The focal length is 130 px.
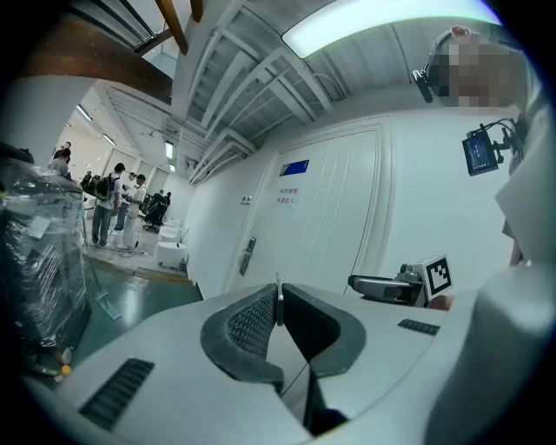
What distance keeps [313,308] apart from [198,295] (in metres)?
2.25

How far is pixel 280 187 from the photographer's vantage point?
3.512 ft

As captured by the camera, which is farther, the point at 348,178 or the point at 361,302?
the point at 348,178

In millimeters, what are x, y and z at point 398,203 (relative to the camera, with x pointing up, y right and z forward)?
(73, 518, 446)

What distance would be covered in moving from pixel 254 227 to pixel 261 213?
0.14m

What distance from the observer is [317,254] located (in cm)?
66.3

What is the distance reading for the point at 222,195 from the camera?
2.12m

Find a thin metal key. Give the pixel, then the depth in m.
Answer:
[280,300], 0.096 m

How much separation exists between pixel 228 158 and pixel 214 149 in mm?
297

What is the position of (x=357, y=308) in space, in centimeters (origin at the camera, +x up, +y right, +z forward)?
(-5.0, 4.5, 6.0)

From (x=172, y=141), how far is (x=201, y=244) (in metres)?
2.54

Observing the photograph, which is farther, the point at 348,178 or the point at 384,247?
the point at 348,178

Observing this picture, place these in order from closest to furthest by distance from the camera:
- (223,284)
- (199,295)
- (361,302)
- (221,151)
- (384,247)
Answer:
(361,302)
(384,247)
(223,284)
(199,295)
(221,151)

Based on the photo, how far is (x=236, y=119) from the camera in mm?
1249

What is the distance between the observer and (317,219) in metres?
0.73

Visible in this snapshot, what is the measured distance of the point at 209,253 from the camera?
1745 millimetres

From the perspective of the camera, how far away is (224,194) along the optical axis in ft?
6.81

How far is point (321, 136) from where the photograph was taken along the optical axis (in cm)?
90.4
